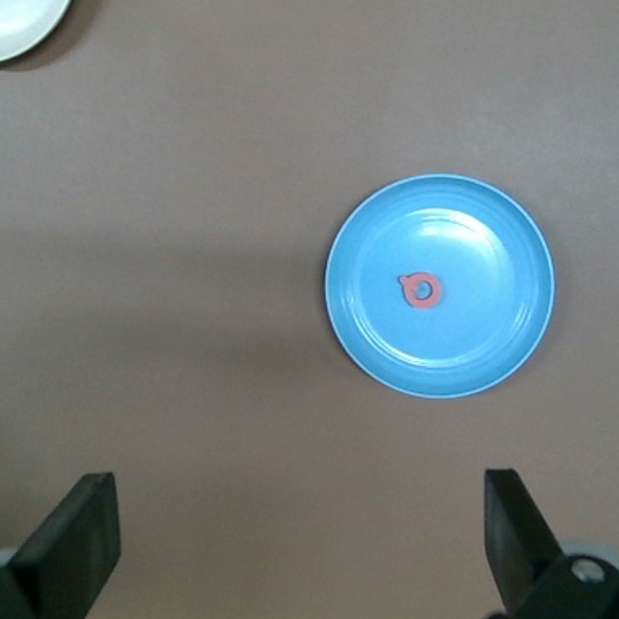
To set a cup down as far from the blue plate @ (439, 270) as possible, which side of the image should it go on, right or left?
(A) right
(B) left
B
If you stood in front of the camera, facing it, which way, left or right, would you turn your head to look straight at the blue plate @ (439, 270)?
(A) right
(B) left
B
